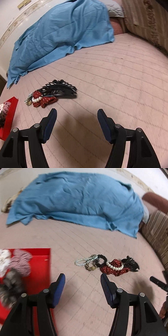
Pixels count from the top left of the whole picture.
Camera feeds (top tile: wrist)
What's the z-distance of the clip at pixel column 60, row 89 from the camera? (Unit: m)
0.196
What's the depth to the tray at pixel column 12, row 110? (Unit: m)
0.238
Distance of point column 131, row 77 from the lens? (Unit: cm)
18.4
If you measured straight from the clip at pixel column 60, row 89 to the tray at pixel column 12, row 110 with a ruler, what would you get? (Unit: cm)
29.3
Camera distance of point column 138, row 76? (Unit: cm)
17.5
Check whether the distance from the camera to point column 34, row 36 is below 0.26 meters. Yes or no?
No
